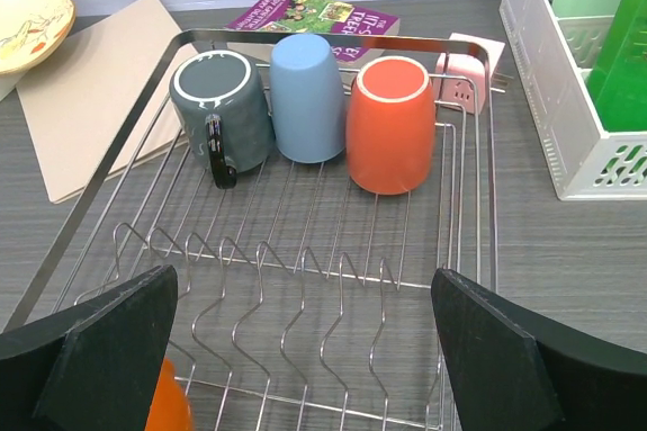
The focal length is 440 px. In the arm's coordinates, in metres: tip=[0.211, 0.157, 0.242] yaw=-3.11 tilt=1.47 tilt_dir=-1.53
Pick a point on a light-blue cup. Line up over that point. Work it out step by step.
Light-blue cup: pixel (307, 93)
Going straight down, the gripper lands at: (345, 417)
Gap right in the image ≈ -0.016 m
Gap up in the image ≈ 0.245 m
Image right, in the arm's axes = (cos(yaw), sin(yaw)) = (cos(-3.11), sin(-3.11)) = (-1.000, -0.032)
Image up, in the arm's axes = (-sin(yaw), cos(yaw)) = (0.032, -1.000)
Move = gap right × image right + gap up × image up = -0.016 × (-1.000, -0.032) + 0.245 × (0.032, -1.000) = (0.024, -0.244) m
Target = tip + move = (0.211, 0.157) + (0.024, -0.244) = (0.235, -0.087) m
Length of the move = √(0.024² + (-0.244)²) = 0.245 m
Lined up to begin with (within 0.02 m)? 0.245 ≥ 0.02, so no
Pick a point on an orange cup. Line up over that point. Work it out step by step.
Orange cup: pixel (391, 127)
Going straight down, the gripper lands at: (345, 417)
Gap right in the image ≈ 0.051 m
Gap up in the image ≈ 0.197 m
Image right, in the arm's axes = (cos(yaw), sin(yaw)) = (cos(-3.11), sin(-3.11)) = (-1.000, -0.032)
Image up, in the arm's axes = (-sin(yaw), cos(yaw)) = (0.032, -1.000)
Move = gap right × image right + gap up × image up = 0.051 × (-1.000, -0.032) + 0.197 × (0.032, -1.000) = (-0.045, -0.199) m
Target = tip + move = (0.211, 0.157) + (-0.045, -0.199) = (0.166, -0.042) m
Length of the move = √((-0.045)² + (-0.199)²) = 0.204 m
Lined up to begin with (within 0.02 m)? 0.204 ≥ 0.02, so no
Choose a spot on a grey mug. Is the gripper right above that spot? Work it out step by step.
Grey mug: pixel (219, 99)
Going straight down, the gripper lands at: (345, 417)
Gap right in the image ≈ -0.092 m
Gap up in the image ≈ 0.236 m
Image right, in the arm's axes = (cos(yaw), sin(yaw)) = (cos(-3.11), sin(-3.11)) = (-1.000, -0.032)
Image up, in the arm's axes = (-sin(yaw), cos(yaw)) = (0.032, -1.000)
Move = gap right × image right + gap up × image up = -0.092 × (-1.000, -0.032) + 0.236 × (0.032, -1.000) = (0.100, -0.233) m
Target = tip + move = (0.211, 0.157) + (0.100, -0.233) = (0.311, -0.076) m
Length of the move = √(0.100² + (-0.233)²) = 0.254 m
Lined up (within 0.02 m)? 0.254 ≥ 0.02, so no
